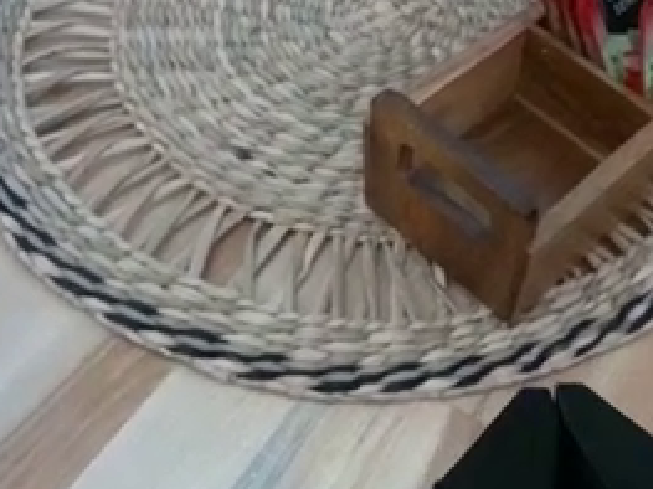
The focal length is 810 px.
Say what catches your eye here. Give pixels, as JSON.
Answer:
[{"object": "tray", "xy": [530, 167]}]

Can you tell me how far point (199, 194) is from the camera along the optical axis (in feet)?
1.09

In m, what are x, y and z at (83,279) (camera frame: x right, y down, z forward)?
(-0.086, 0.013, 0.312)

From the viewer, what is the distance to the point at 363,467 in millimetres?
269

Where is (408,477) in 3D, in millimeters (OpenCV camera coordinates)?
(27, 78, 266)

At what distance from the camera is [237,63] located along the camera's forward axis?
0.37 m

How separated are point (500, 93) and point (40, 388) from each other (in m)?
0.20

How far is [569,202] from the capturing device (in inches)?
10.15

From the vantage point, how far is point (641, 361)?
0.28 m

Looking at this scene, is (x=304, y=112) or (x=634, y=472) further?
(x=304, y=112)

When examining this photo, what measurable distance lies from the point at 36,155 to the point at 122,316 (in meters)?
0.08

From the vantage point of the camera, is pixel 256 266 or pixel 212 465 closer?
pixel 212 465

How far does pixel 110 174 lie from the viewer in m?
0.34

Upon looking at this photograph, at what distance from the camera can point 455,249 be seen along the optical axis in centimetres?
28.6

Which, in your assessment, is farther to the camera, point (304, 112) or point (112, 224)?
point (304, 112)

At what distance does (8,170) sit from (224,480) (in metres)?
0.15

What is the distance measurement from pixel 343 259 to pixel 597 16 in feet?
0.43

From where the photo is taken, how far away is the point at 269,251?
315 mm
